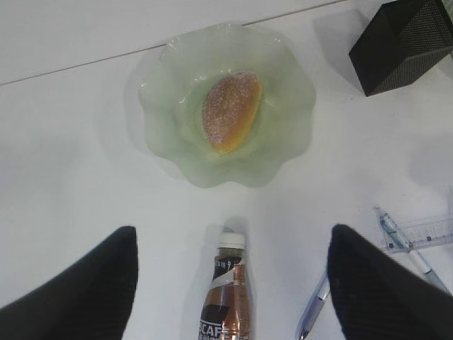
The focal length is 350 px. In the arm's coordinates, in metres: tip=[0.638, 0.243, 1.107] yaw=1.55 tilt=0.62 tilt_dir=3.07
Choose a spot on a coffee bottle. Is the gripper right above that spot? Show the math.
Coffee bottle: at (225, 313)
Going straight down, the gripper lands at: (219, 247)
Gap right in the picture ≈ 0.007 m
Gap up in the picture ≈ -0.068 m
Picture right, in the arm's axes = (cos(yaw), sin(yaw)) = (cos(1.55), sin(1.55)) = (0.021, 1.000)
Picture up, in the arm's axes = (-sin(yaw), cos(yaw)) = (-1.000, 0.021)
Move = gap right * picture right + gap up * picture up = 0.007 * (0.021, 1.000) + (-0.068) * (-1.000, 0.021) = (0.068, 0.006) m
Target = tip + move = (0.638, 0.243) + (0.068, 0.006) = (0.706, 0.249) m
Length of the move = sqrt(0.068^2 + 0.006^2) = 0.068 m
Lined up (within 0.02 m)? 0.068 >= 0.02, so no
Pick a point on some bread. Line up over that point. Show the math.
Bread: at (231, 100)
Going straight down, the gripper lands at: (219, 247)
Gap right in the picture ≈ 0.011 m
Gap up in the picture ≈ 0.168 m
Picture right, in the arm's axes = (cos(yaw), sin(yaw)) = (cos(1.55), sin(1.55)) = (0.021, 1.000)
Picture up, in the arm's axes = (-sin(yaw), cos(yaw)) = (-1.000, 0.021)
Move = gap right * picture right + gap up * picture up = 0.011 * (0.021, 1.000) + 0.168 * (-1.000, 0.021) = (-0.168, 0.015) m
Target = tip + move = (0.638, 0.243) + (-0.168, 0.015) = (0.470, 0.258) m
Length of the move = sqrt((-0.168)^2 + 0.015^2) = 0.169 m
Already lined up (within 0.02 m)? 0.169 >= 0.02, so no
